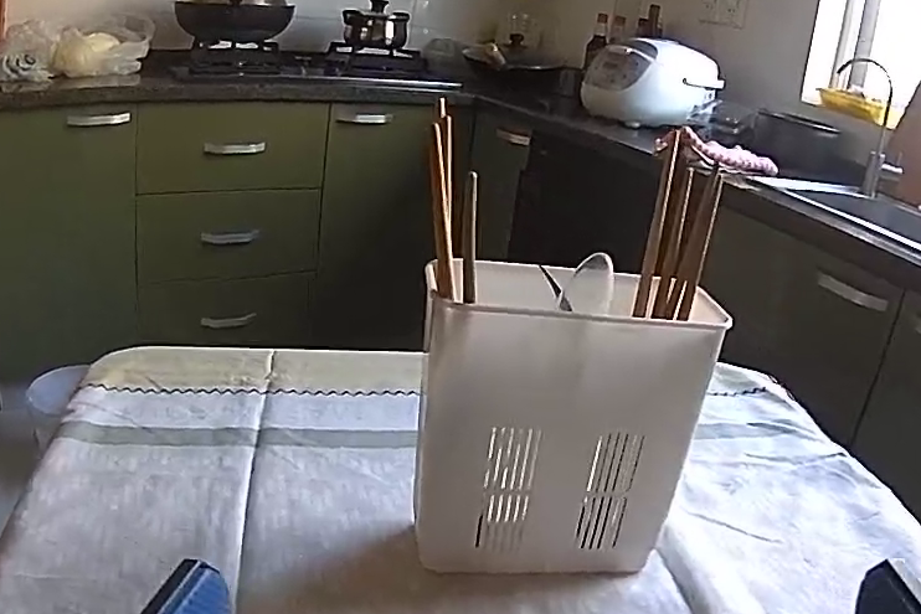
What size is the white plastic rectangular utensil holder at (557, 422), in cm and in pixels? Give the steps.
Physical size ~ 13.6 cm
Edges: (421, 414), (693, 430)
Apparent size = sqrt((693 - 421)**2 + (430 - 414)**2) = 272 px
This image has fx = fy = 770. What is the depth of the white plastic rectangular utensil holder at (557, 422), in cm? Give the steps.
Depth = focal length * physical size / apparent size = 770 * 13.6 / 272 = 38.5 cm
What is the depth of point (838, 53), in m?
1.711
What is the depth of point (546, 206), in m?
1.700
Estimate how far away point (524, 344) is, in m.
0.342
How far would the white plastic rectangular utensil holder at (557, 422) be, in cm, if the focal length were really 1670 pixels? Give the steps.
Depth = focal length * physical size / apparent size = 1670 * 13.6 / 272 = 83.5 cm
